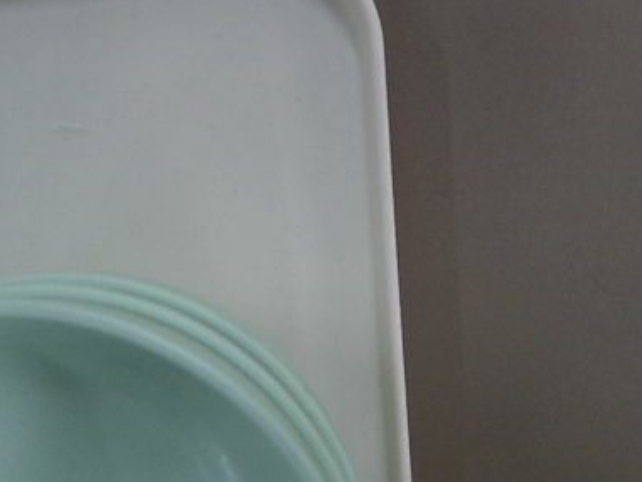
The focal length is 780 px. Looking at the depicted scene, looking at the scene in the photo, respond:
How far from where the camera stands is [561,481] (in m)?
0.228

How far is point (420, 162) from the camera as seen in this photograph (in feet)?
0.709

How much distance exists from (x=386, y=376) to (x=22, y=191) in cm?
11.8

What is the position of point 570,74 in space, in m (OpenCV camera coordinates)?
(0.067, -0.045, 0.210)

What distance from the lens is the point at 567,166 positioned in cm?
21.4

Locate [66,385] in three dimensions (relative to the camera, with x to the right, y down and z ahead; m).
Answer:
(-0.067, 0.038, 0.206)

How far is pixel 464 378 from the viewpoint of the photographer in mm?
225

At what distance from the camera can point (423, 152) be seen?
8.49 inches

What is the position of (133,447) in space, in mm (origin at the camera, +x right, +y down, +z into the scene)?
(-50, 55, 209)

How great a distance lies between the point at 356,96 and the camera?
21.2cm

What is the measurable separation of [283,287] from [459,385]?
0.188ft

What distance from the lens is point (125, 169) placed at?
0.221 metres

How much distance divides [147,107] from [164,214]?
31mm

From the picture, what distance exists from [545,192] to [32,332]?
0.463 feet

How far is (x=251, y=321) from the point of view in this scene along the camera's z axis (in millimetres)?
224

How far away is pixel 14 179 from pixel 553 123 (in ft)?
0.503

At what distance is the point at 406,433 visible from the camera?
0.737 feet

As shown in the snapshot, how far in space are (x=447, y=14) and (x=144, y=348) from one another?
12.0cm
